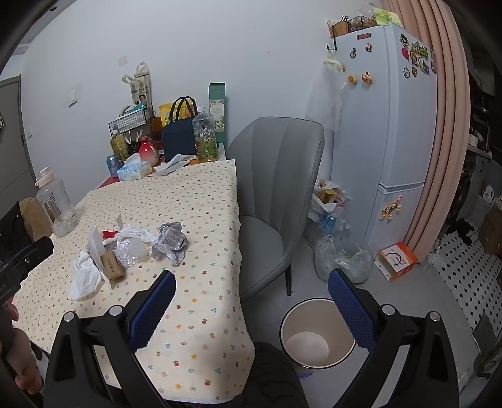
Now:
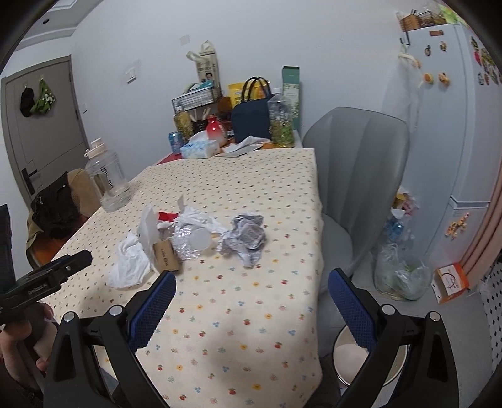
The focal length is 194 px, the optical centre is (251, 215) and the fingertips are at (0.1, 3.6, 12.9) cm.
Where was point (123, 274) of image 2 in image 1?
[80, 285]
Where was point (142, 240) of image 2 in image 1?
[92, 254]
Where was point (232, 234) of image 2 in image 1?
[159, 240]
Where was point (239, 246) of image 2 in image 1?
[165, 249]
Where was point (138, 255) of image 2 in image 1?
[90, 268]
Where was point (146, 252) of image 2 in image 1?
[96, 265]
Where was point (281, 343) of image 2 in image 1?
[207, 320]
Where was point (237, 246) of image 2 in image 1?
[164, 248]
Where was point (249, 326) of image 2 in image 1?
[181, 311]
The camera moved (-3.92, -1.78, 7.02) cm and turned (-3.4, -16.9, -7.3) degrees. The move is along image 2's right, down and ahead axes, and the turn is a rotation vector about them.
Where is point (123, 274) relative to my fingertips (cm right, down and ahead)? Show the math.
Match in image 1: (80, 285)
Lens distortion: too large to triangulate
Depth ≈ 25.1 cm
Right of the camera ≈ -20.6 cm
Down from the camera ≈ 9.5 cm
From the fingertips = (right, down, depth) - fingertips = (-20.6, 9.5, 25.1) - (0.1, 3.6, 12.9) = (-20.7, 5.9, 12.2) cm
If I closed now, would that point be between the fingertips? no
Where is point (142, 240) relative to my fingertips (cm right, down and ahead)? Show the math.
Match in image 1: (92, 254)
Lens distortion: too large to triangulate
Depth ≈ 23.7 cm
Right of the camera ≈ -15.1 cm
Down from the camera ≈ 3.4 cm
From the fingertips = (right, down, depth) - fingertips = (-15.1, 3.4, 23.7) - (0.1, 3.6, 12.9) = (-15.2, -0.2, 10.8) cm
If I closed now, would that point be between the fingertips? no
